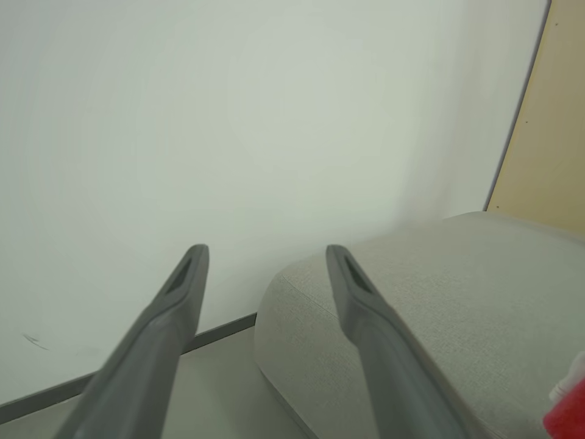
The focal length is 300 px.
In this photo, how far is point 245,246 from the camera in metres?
0.817

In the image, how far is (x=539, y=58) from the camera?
124.5cm

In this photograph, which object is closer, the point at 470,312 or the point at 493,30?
the point at 470,312

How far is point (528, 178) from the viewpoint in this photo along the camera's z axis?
1.342 metres

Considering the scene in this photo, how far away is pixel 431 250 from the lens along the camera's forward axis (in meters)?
0.699

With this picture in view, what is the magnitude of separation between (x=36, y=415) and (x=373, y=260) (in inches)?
30.96

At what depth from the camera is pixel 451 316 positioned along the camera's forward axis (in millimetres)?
465

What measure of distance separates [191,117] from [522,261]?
79.2 centimetres

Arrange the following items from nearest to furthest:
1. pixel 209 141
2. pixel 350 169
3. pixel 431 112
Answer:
pixel 209 141 < pixel 350 169 < pixel 431 112

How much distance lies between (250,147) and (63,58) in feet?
1.304

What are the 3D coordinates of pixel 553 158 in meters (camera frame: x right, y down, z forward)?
(1.054, -0.246, 1.230)

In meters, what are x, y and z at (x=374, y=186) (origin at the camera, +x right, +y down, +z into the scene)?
(0.292, -0.119, 1.091)

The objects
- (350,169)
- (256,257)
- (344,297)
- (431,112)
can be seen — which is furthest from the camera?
(431,112)

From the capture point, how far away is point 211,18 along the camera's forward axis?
1.841 ft

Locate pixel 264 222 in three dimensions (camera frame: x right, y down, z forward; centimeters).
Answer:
(-8.0, 0.9, 83.0)

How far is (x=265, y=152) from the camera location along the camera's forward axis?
0.751 m

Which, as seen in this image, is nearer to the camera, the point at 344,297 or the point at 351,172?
the point at 344,297

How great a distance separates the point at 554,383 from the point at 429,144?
1019 millimetres

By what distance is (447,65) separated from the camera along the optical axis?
110.0cm

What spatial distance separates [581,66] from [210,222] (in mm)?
1418

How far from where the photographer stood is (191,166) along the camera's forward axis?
0.643 m

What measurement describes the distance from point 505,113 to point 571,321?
141.7 centimetres

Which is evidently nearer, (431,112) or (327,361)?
(327,361)
